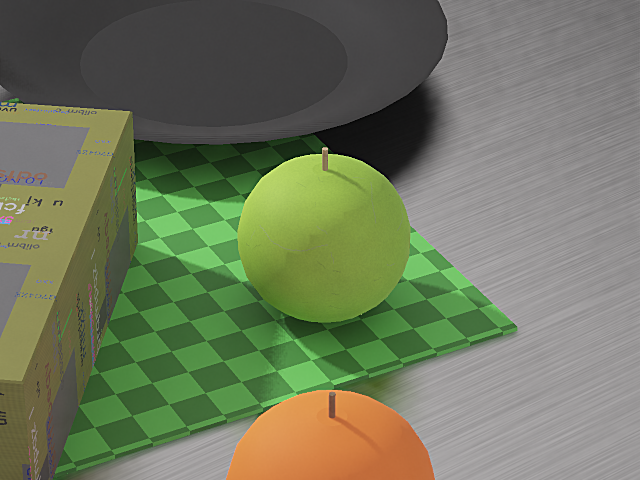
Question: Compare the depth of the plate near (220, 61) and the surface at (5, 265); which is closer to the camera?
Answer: surface at (5, 265)

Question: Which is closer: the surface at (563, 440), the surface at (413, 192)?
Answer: surface at (563, 440)

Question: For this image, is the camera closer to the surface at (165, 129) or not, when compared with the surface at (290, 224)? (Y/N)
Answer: N

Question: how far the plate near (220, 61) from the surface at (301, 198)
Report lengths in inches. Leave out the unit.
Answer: 9.6

